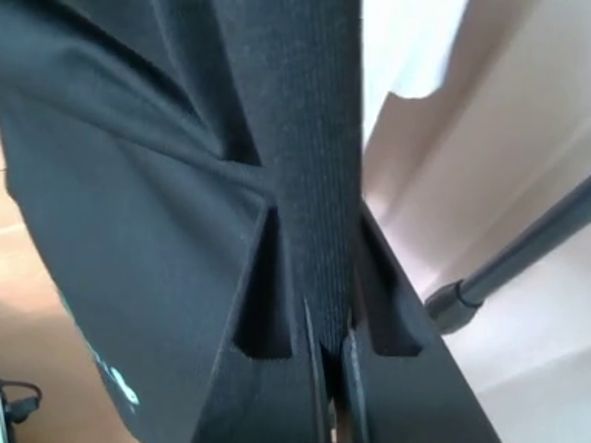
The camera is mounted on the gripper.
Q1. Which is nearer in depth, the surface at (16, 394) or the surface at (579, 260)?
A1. The surface at (579, 260).

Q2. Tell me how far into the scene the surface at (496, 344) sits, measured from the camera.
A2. Roughly 32.9 inches.

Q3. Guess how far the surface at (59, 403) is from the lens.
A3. Roughly 38.0 inches.

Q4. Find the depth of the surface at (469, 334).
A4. Roughly 34.2 inches.

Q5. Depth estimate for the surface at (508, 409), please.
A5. Roughly 33.2 inches.

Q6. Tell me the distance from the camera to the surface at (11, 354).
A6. Roughly 38.9 inches.

